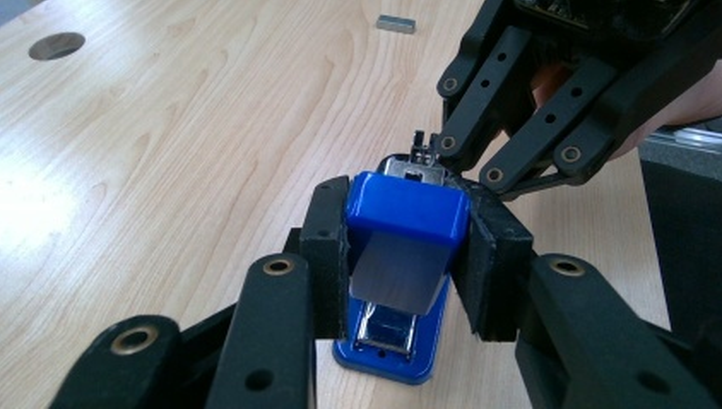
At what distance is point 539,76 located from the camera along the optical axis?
5.63 inches

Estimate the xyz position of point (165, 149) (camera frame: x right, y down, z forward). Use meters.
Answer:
(-0.143, -0.040, 0.268)

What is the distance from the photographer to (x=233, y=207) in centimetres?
23.7

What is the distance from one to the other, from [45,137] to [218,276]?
0.20m

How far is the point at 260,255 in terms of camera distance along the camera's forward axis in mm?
216

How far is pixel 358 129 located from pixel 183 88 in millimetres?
157

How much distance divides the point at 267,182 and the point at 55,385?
15.0cm

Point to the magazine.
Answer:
(421, 148)

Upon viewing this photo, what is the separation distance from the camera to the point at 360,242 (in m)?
0.09

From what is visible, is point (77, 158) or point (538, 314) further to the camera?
point (77, 158)

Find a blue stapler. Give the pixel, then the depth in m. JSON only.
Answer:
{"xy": [406, 211], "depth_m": 0.083}

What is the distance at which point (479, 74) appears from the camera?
131 mm

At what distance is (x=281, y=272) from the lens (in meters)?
0.07

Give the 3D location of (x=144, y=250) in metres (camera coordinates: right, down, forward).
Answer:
(-0.129, 0.027, 0.218)

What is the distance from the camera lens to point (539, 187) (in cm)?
11.9

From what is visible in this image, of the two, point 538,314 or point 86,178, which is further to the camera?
point 86,178

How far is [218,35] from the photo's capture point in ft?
1.18

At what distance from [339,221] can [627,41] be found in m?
0.10

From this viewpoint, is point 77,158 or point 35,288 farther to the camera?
point 77,158
